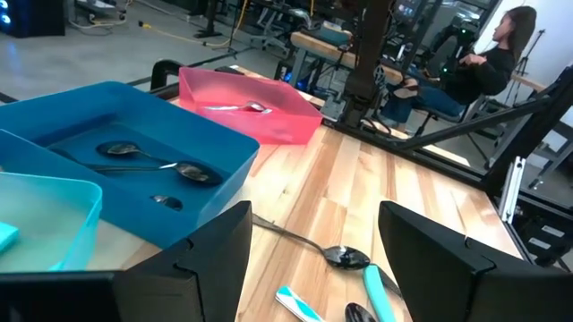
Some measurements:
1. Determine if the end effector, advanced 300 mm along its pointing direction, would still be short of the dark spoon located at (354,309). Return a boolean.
false
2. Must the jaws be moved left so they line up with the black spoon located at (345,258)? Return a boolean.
false
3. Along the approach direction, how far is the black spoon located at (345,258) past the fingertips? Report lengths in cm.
19.8
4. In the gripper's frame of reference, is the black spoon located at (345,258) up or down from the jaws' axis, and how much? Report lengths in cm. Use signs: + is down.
17.4
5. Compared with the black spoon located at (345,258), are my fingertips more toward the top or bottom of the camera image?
top
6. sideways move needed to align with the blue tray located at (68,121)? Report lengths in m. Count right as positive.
-0.311
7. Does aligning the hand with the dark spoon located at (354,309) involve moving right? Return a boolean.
true
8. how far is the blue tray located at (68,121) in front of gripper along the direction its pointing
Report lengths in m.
0.287
